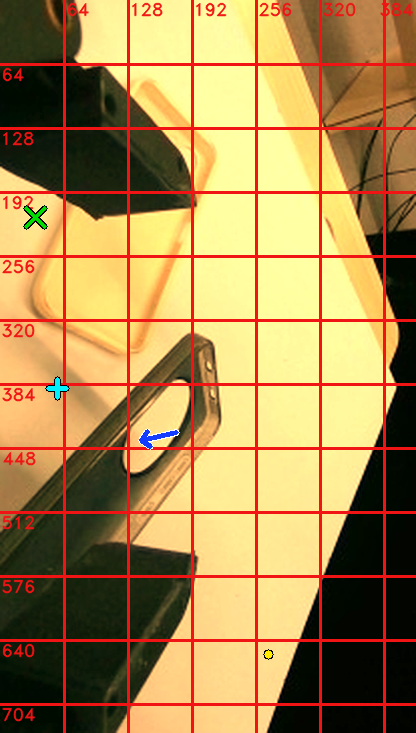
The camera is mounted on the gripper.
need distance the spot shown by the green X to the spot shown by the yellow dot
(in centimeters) 43.2 centimetres.
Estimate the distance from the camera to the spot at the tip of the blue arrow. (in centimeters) 29.9 centimetres.
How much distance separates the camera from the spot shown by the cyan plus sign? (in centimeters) 25.2 centimetres.
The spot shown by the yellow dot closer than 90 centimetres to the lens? Yes.
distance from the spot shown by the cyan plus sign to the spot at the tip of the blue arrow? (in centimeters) 7.4 centimetres.
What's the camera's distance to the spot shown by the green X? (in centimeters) 23.2 centimetres.
